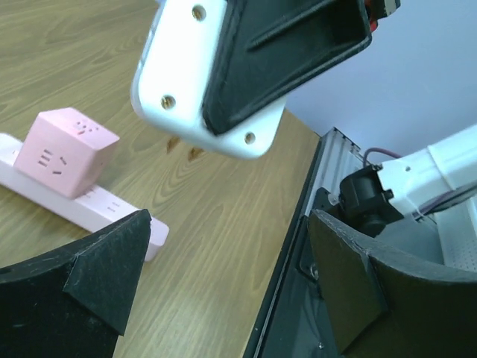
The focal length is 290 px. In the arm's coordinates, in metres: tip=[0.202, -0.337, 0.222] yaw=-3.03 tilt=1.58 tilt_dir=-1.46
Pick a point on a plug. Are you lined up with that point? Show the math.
Plug: at (67, 151)
Spot straight below the gripper: (133, 316)
Gap right in the image ≈ -0.103 m
Gap up in the image ≈ 0.105 m
Image right, in the arm's axes = (cos(yaw), sin(yaw)) = (cos(-3.03), sin(-3.03)) = (-0.994, -0.111)
Image up, in the arm's axes = (-sin(yaw), cos(yaw)) = (0.111, -0.994)
Move = gap right * image right + gap up * image up = -0.103 * (-0.994, -0.111) + 0.105 * (0.111, -0.994) = (0.114, -0.093) m
Goal = tip + move = (0.202, -0.337) + (0.114, -0.093) = (0.316, -0.430) m
Distance to move = sqrt(0.114^2 + (-0.093)^2) = 0.147 m
Lined up (within 0.02 m)? 0.147 >= 0.02, so no
